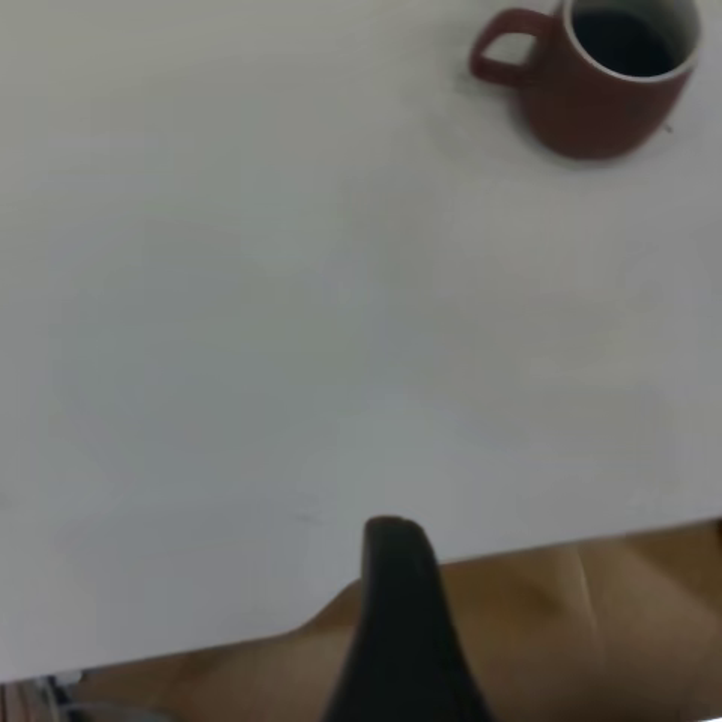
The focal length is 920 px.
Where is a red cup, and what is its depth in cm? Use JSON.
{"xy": [594, 75], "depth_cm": 51.1}
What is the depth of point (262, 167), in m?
0.590
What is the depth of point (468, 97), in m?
0.603
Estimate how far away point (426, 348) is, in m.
0.556
